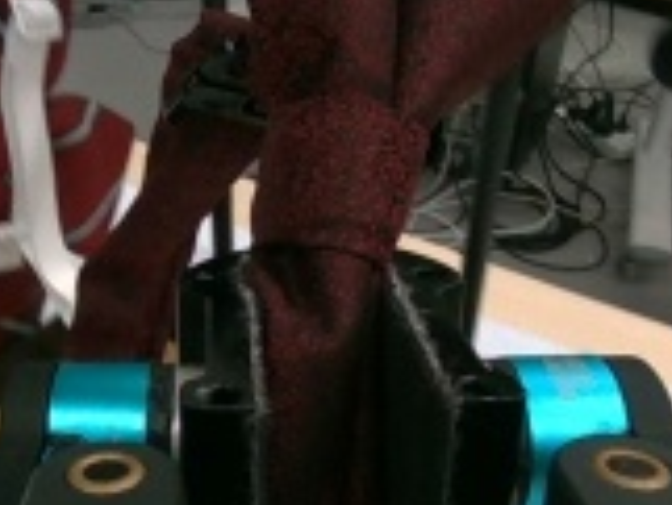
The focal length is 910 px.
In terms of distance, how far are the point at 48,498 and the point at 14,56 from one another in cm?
19.7

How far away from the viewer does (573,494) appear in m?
0.068

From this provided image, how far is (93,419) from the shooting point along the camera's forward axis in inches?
3.12

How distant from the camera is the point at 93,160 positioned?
0.334m

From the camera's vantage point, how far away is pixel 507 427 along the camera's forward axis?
7.7cm

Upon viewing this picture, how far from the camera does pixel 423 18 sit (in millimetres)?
91

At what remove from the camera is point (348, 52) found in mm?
87

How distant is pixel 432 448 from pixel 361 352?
0.014 m

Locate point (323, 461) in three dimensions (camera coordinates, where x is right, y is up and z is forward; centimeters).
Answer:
(-0.1, -2.1, 9.0)

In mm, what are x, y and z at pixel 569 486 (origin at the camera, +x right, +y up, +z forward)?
(17, -17, 69)

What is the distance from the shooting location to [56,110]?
0.310m

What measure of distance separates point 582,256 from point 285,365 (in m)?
1.602

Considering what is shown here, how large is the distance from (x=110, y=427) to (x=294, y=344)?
0.064 feet

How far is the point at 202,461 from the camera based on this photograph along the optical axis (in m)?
0.074
